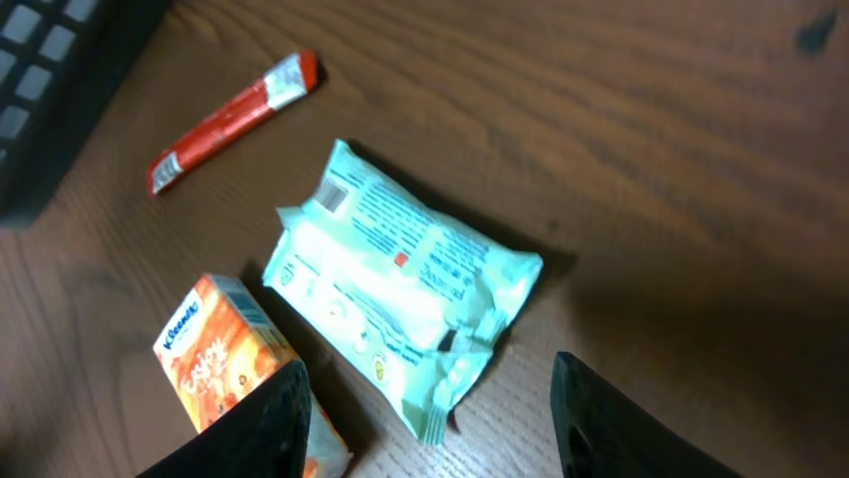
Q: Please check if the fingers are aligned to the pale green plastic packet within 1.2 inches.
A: Yes
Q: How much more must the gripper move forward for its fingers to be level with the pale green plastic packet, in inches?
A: Close to 2.9 inches.
